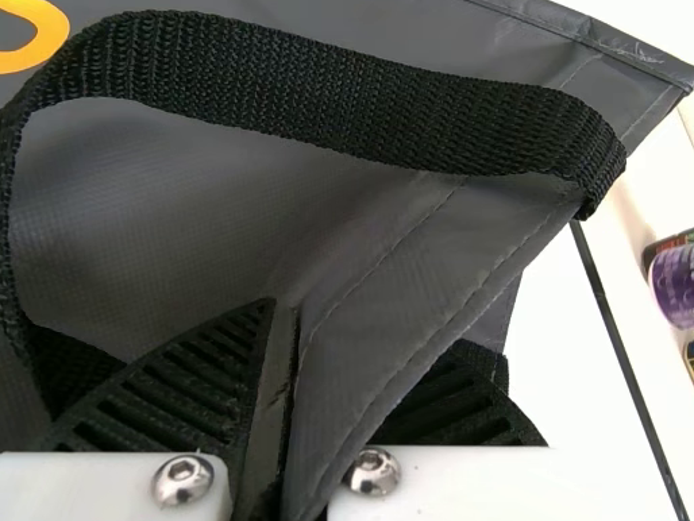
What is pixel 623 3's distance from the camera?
565 millimetres

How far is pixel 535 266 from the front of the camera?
484 mm

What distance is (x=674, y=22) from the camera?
2.111ft

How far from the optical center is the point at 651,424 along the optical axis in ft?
1.630

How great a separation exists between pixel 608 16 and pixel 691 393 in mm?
416

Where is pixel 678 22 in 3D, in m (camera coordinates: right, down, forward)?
(0.405, -0.291, 0.645)

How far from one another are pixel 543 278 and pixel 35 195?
0.431 metres

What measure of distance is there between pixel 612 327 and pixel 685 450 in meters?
0.140

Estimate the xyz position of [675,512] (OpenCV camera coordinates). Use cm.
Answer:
(30.2, 23.1, 47.7)

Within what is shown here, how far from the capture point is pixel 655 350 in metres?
0.534

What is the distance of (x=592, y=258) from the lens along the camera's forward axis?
1.738ft

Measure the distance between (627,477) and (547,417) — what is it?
0.338 ft

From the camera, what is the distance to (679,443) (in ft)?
1.667

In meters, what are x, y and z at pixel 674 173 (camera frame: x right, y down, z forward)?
(0.409, -0.109, 0.657)

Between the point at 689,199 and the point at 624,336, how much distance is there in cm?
25.8

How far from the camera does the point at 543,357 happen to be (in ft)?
1.500

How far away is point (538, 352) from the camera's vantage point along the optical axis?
1.494 ft
